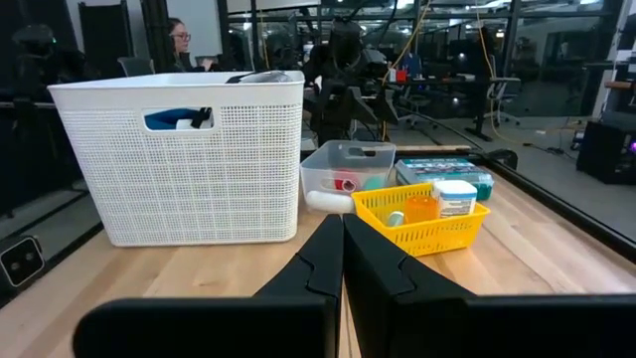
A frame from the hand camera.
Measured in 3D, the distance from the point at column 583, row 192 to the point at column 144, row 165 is 10.7 ft.
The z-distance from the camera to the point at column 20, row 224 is 7.1 ft.
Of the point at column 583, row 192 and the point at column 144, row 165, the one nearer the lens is the point at column 144, row 165.
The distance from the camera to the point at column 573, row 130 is 13.2 ft.
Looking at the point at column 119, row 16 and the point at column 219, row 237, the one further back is the point at column 119, row 16.
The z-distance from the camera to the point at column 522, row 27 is 14.1 ft.
